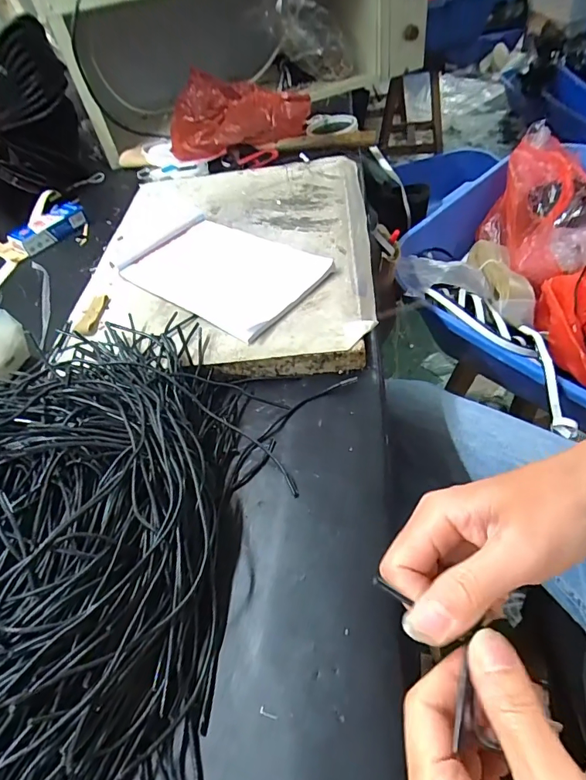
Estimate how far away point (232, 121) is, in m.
0.77
